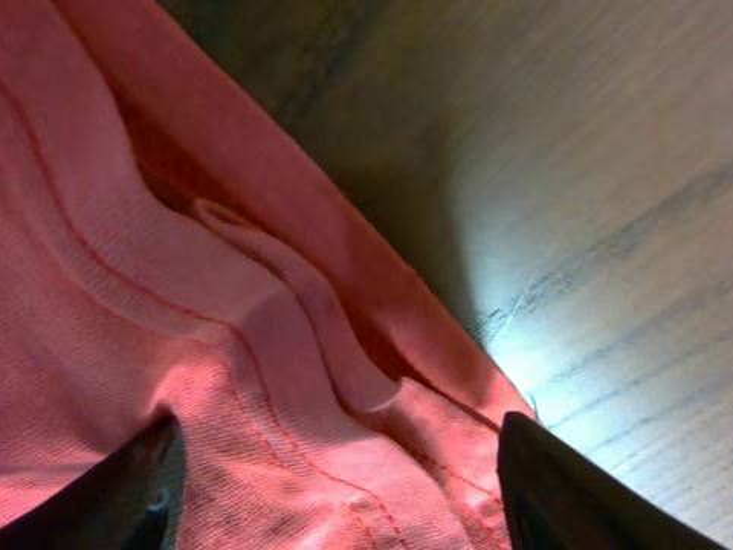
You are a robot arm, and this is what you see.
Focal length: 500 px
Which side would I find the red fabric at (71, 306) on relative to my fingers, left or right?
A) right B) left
B) left
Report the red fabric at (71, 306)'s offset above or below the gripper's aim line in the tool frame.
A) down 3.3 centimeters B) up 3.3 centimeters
B) up 3.3 centimeters
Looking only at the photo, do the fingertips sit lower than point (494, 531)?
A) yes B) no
B) no
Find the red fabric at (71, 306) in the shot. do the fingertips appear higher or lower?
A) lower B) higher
A) lower
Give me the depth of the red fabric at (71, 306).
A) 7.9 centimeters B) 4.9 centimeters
A) 7.9 centimeters
